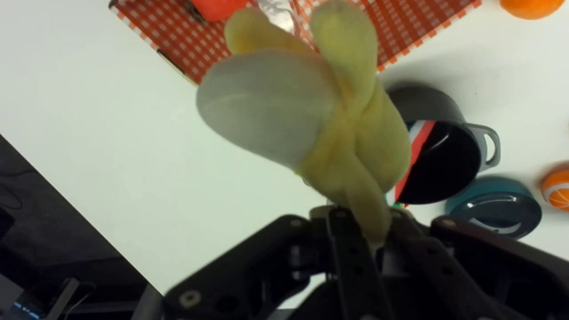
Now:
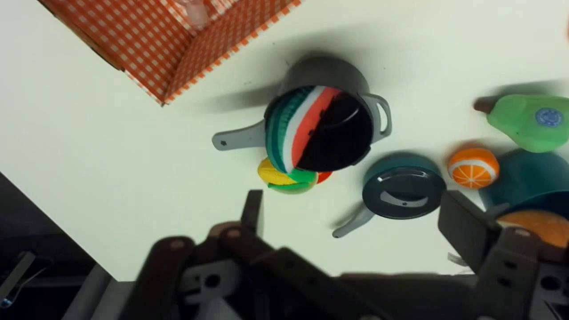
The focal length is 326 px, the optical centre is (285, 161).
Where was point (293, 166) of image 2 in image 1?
[395, 200]
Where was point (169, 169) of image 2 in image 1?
[242, 202]
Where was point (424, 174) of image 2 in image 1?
[514, 198]
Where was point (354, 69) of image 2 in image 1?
[446, 96]
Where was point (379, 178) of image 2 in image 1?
[469, 204]
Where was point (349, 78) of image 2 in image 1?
[447, 107]
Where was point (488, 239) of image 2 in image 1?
on the gripper
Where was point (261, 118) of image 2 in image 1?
hidden
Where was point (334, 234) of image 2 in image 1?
hidden
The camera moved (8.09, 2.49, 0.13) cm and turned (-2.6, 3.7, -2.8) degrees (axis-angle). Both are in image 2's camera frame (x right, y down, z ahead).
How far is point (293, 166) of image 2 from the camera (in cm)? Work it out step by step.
In image 1: (395, 200)
Lens distortion: small
Without the rotation = (395, 200) rotated by (2.6, -3.7, 2.8) degrees = (370, 189)
Parallax in x = 370 - 293 = 77 px
Pixels from centre = 370 - 285 = 85 px
Depth = (focal length · move right - pixels from centre · move ahead) / parallax = (326 · 8.09 - 85 · 0.13) / 77 = (2637.34 - 11.05) / 77 = 2626.29 / 77 = 34.1 cm
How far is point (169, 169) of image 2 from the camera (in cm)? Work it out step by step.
In image 1: (242, 202)
Lens distortion: small
Without the rotation = (242, 202) rotated by (2.6, -3.7, 2.8) degrees = (219, 185)
Parallax in x = 219 - 169 = 50 px
Pixels from centre = 219 - 285 = -66 px
Depth = (focal length · move right - pixels from centre · move ahead) / parallax = (326 · 8.09 - (-66) · 0.13) / 50 = (2637.34 - (-8.58)) / 50 = 2645.92 / 50 = 52.9 cm
